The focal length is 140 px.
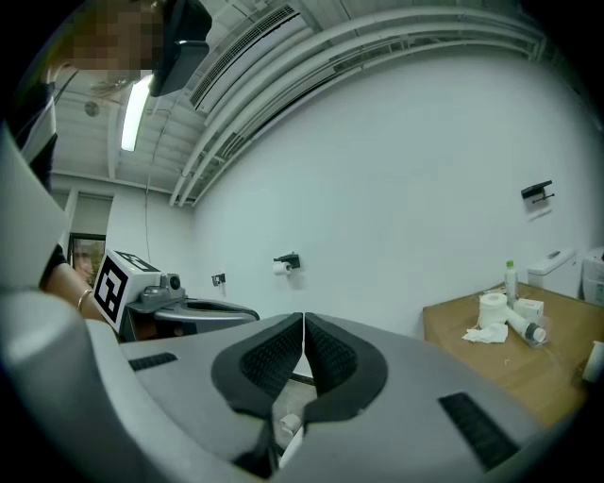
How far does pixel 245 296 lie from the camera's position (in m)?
1.341

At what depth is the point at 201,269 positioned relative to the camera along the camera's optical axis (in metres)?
2.020

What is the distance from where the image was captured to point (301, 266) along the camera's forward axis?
39.77 inches

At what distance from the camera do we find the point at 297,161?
1089mm

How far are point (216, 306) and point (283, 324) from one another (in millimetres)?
135

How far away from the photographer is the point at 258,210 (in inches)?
51.26

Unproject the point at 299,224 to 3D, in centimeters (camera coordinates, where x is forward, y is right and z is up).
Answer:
(103.9, -2.9, 12.0)

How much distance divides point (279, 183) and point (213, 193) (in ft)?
4.645

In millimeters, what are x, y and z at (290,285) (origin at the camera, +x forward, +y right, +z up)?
(1052, -102, -336)

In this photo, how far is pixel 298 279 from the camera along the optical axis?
3.336 ft

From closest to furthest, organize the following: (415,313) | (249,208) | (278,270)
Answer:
(415,313), (278,270), (249,208)

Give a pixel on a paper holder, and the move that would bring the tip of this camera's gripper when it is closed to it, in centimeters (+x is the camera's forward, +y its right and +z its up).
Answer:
[286, 262], offset (88.6, -11.5, -9.9)

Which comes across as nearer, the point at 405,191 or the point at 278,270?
the point at 405,191

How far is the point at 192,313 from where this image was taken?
11.5 cm

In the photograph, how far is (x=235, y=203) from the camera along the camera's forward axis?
153.5cm

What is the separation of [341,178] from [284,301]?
100.2 centimetres

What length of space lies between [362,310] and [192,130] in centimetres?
264.0

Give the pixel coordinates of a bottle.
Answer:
(510, 278)

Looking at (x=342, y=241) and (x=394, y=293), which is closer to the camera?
(x=394, y=293)
